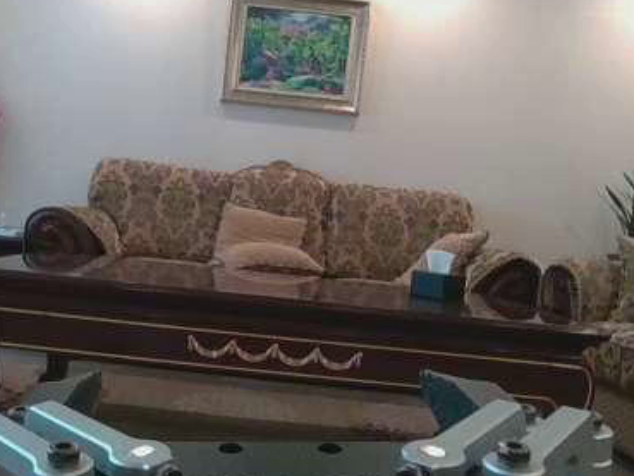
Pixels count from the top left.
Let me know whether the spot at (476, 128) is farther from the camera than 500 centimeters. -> No
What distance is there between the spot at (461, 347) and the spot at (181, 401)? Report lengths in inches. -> 45.1
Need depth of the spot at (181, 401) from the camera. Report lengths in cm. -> 247.3
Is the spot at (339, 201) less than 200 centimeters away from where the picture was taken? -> No
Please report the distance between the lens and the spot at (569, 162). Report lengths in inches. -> 159.3
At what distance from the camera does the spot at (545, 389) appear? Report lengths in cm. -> 184.5
